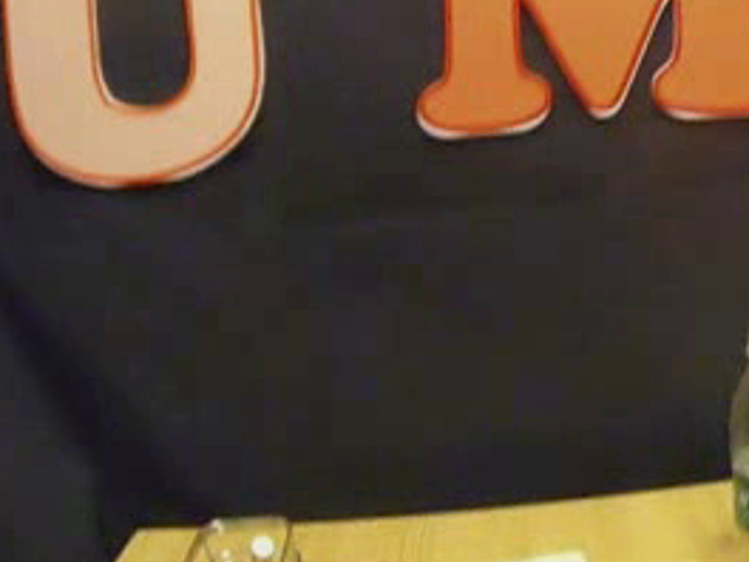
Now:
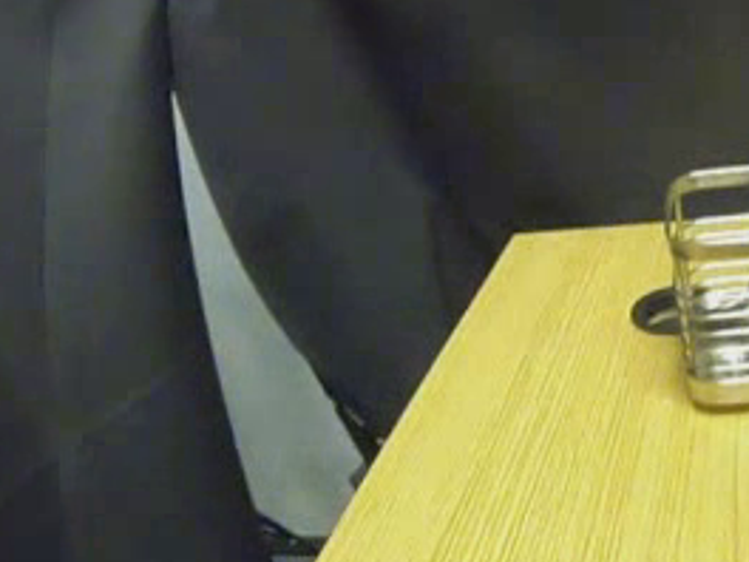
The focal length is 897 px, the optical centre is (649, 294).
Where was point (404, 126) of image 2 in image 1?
[58, 425]
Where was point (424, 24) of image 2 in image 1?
[65, 347]
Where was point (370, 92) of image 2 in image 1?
[31, 396]
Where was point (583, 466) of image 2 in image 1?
out of view
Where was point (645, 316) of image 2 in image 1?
out of view
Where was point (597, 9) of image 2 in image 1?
[190, 345]
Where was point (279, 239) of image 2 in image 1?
out of view
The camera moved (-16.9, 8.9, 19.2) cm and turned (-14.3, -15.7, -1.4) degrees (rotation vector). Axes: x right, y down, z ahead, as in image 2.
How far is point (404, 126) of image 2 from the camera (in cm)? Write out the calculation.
Same point in image 1: (58, 425)
Lens distortion: too large to triangulate
Depth ~ 73.6 cm
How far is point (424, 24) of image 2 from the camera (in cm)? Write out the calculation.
Same point in image 1: (65, 347)
Lens distortion: too large to triangulate
Depth ~ 67.3 cm
